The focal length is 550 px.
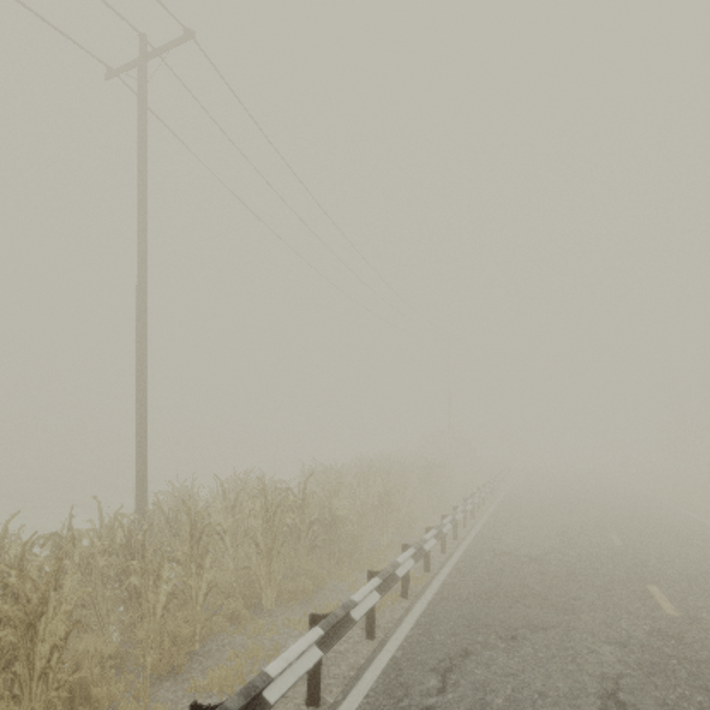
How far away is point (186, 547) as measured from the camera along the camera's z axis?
7.33 meters

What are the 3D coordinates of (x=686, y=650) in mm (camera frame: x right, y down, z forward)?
(4058, 3676, 6470)

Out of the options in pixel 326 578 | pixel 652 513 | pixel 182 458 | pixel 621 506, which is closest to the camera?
pixel 326 578

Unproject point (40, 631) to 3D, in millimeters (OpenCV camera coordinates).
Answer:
(-2601, 2320, 4290)

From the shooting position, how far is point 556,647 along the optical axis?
6493mm

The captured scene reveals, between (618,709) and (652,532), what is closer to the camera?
(618,709)

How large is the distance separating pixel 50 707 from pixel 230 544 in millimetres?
4910

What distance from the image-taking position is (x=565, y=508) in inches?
807

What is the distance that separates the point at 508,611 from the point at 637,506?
17160 millimetres

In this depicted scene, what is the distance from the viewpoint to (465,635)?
691 cm

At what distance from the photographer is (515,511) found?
19463mm

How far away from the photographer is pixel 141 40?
13.9 m

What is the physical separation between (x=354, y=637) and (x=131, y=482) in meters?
28.2

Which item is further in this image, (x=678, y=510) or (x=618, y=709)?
(x=678, y=510)

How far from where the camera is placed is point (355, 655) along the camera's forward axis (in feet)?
21.4

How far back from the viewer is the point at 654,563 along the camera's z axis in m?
11.4

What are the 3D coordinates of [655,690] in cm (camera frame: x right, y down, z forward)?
(308, 348, 538)

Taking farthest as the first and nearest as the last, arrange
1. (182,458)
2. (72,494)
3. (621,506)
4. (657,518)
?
(182,458)
(72,494)
(621,506)
(657,518)

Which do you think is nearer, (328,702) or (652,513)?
(328,702)

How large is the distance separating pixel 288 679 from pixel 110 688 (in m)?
2.30
